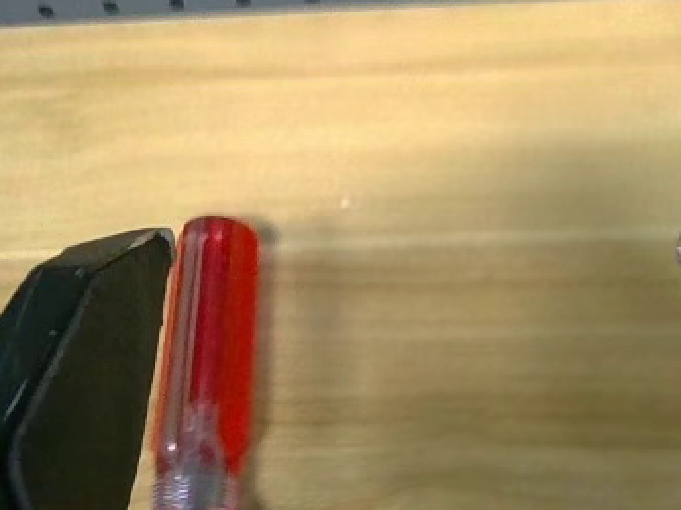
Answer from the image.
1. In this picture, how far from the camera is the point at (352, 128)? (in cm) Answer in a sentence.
From the lens, the point at (352, 128) is about 23.6 centimetres away.
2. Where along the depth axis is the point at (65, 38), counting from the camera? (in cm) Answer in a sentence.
The depth of the point at (65, 38) is 27.2 centimetres.
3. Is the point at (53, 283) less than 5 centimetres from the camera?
nope
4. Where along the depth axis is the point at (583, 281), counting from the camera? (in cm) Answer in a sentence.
The depth of the point at (583, 281) is 20.1 centimetres.
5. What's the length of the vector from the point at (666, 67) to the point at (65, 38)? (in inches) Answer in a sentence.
Taking depth into account, the point at (666, 67) and the point at (65, 38) are 8.0 inches apart.
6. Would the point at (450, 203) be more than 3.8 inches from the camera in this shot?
yep
